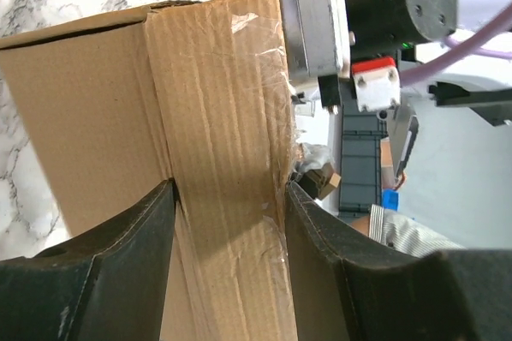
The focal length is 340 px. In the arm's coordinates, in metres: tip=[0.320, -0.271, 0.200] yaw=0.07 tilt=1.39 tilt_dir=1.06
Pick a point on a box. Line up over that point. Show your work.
Box: at (134, 98)
Spot straight below the gripper: (123, 185)
Gap right in the picture: about -0.022 m, after correcting for the viewing angle (in raw pixels, the point is right of the landing spot)
Gap up in the picture: about 0.038 m
Picture right, in the arm's axes = (cos(yaw), sin(yaw)) = (cos(0.07), sin(0.07)) = (0.998, 0.070)
Picture up, in the arm's axes = (-sin(yaw), cos(yaw)) = (-0.070, 0.998)
Move = gap right * picture right + gap up * picture up = -0.022 * (0.998, 0.070) + 0.038 * (-0.070, 0.998) = (-0.025, 0.036) m
Target = tip + move = (0.320, -0.271) + (-0.025, 0.036) = (0.295, -0.235) m
Length of the move = sqrt((-0.025)^2 + 0.036^2) = 0.044 m
Lined up already (within 0.02 m)? 0.044 >= 0.02, so no
